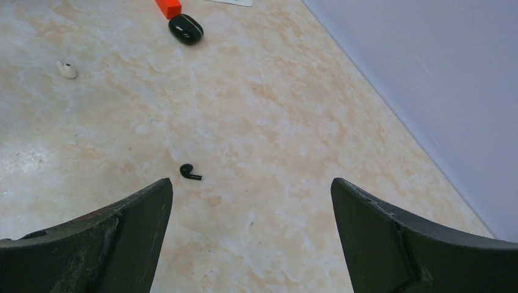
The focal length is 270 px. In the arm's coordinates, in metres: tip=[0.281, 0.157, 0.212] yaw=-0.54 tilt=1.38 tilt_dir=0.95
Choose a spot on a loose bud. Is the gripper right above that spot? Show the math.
Loose bud: at (67, 68)
Where the gripper would land: (191, 239)
Offset right in the image ~ -0.182 m
Offset up in the image ~ 0.194 m
Image right, in the arm's axes = (cos(yaw), sin(yaw)) = (cos(-0.54), sin(-0.54)) = (0.858, -0.514)
Image up, in the arm's axes = (-sin(yaw), cos(yaw)) = (0.514, 0.858)
Move = offset right * image right + offset up * image up = -0.182 * (0.858, -0.514) + 0.194 * (0.514, 0.858) = (-0.056, 0.260) m
Goal = tip + move = (0.281, 0.157) + (-0.056, 0.260) = (0.225, 0.417) m
Length of the move = sqrt((-0.056)**2 + 0.260**2) = 0.266 m
Lined up (within 0.02 m)? 0.266 >= 0.02, so no
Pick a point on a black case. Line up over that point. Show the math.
Black case: at (184, 28)
Where the gripper would land: (191, 239)
Offset right in the image ~ -0.053 m
Offset up in the image ~ 0.314 m
Image right, in the arm's axes = (cos(yaw), sin(yaw)) = (cos(-0.54), sin(-0.54)) = (0.858, -0.514)
Image up, in the arm's axes = (-sin(yaw), cos(yaw)) = (0.514, 0.858)
Move = offset right * image right + offset up * image up = -0.053 * (0.858, -0.514) + 0.314 * (0.514, 0.858) = (0.116, 0.297) m
Goal = tip + move = (0.281, 0.157) + (0.116, 0.297) = (0.397, 0.454) m
Length of the move = sqrt(0.116**2 + 0.297**2) = 0.319 m
Lined up before moving (within 0.02 m)? 0.319 >= 0.02, so no
